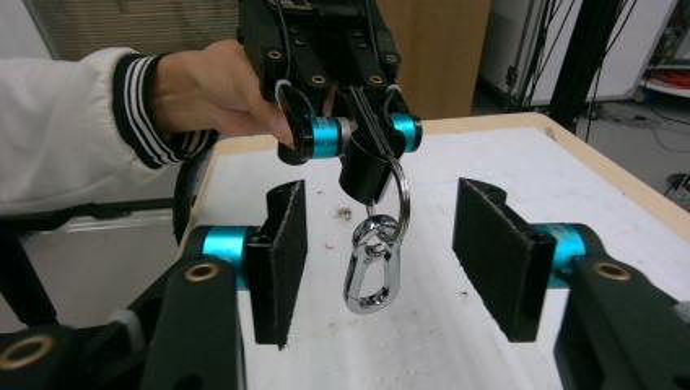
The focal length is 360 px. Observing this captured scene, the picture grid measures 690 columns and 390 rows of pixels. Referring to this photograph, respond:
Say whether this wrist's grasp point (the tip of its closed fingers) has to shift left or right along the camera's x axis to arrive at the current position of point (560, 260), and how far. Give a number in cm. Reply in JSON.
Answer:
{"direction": "right", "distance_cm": 3.5}

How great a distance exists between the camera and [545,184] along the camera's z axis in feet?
1.452

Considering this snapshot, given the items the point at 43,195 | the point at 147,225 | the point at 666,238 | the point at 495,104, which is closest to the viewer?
the point at 43,195

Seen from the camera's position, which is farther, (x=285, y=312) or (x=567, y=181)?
(x=567, y=181)

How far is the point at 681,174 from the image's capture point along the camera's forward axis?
59.05 inches

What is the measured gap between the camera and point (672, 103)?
226.1cm

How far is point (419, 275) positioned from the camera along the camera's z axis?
330 millimetres

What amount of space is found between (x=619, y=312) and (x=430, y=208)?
361 millimetres

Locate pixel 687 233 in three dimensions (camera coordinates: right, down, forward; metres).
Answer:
(0.375, 0.043, 0.385)

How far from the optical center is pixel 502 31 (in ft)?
6.713

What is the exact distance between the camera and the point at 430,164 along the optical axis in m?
0.488

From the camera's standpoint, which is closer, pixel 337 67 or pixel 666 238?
pixel 337 67

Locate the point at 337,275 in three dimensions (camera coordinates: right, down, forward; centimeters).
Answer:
(-0.7, 7.6, 33.3)

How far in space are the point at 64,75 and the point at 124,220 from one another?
1530mm

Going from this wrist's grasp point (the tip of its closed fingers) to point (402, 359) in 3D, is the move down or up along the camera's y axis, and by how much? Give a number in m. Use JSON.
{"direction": "down", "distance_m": 0.118}

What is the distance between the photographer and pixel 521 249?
7.1 centimetres

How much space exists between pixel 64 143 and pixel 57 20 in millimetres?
1969

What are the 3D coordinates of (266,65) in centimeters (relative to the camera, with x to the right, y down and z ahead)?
(-3.2, -5.2, 14.2)

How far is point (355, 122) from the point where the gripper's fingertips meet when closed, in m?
0.035

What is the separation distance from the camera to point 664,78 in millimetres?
2185

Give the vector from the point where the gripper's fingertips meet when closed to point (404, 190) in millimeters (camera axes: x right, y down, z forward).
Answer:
(11, -8, 4)

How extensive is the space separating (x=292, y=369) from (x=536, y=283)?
0.767ft

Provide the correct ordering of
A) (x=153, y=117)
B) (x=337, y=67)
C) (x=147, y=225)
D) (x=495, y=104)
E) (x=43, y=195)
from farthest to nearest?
1. (x=495, y=104)
2. (x=147, y=225)
3. (x=43, y=195)
4. (x=153, y=117)
5. (x=337, y=67)

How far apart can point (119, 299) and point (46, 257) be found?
0.460 m

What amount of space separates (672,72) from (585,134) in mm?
821

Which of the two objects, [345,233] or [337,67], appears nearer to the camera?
[337,67]

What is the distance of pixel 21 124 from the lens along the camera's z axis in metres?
0.258
